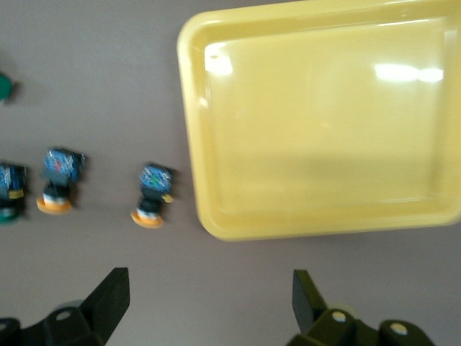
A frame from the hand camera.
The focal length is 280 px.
the yellow tray at (189, 108) offset left or right: Left 0.04 m
range to the yellow tray at (189, 108): 0.32 m
vertical aim offset for the yellow tray at (189, 108), gripper frame: Up 0.12 m
